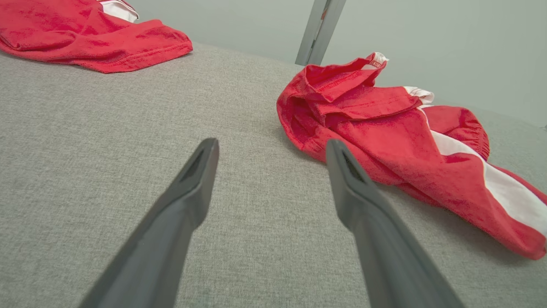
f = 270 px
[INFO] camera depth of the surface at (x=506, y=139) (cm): 43.6
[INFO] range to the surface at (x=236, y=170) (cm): 22.8
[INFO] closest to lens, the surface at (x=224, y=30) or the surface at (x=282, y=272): surface at (x=282, y=272)
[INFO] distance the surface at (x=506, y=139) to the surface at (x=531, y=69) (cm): 65.0
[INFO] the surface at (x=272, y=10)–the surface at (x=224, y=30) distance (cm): 13.7
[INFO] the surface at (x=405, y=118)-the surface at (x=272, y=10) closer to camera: surface at (x=405, y=118)
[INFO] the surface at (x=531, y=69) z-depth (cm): 83.1
